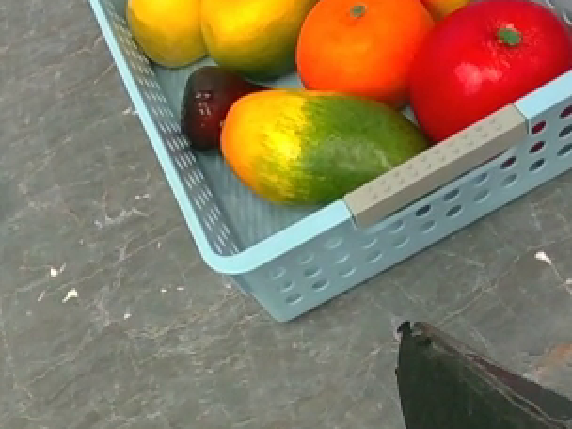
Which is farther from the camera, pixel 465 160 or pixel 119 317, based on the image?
pixel 119 317

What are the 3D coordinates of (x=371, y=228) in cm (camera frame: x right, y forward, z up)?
(3.8, 34.0, -0.7)

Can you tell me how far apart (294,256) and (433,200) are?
7.0cm

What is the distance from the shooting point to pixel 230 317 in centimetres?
40.0

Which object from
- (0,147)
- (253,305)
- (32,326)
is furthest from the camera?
(0,147)

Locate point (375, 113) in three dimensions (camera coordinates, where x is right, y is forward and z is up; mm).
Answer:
(43, 374, 49)

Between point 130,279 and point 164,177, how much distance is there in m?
0.07

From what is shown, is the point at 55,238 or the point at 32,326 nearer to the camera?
the point at 32,326

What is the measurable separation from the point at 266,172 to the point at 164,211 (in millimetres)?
103

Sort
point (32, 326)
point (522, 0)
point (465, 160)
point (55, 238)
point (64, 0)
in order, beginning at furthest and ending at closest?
point (64, 0)
point (55, 238)
point (32, 326)
point (522, 0)
point (465, 160)

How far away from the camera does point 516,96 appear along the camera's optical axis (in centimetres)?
34.2

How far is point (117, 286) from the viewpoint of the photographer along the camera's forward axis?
0.43 meters

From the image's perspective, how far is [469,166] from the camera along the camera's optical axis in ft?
1.04

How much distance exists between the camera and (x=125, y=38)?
0.46m

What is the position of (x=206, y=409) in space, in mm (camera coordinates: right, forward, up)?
(-42, 376, -101)

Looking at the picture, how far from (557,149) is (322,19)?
14.1 centimetres

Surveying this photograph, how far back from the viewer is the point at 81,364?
41.4cm

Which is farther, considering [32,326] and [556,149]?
[32,326]

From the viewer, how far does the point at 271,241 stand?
1.032 feet

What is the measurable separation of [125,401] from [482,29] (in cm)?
26.1

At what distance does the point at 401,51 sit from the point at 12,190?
0.29 m

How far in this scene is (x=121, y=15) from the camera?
19.55 inches

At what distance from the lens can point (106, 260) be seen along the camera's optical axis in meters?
0.45
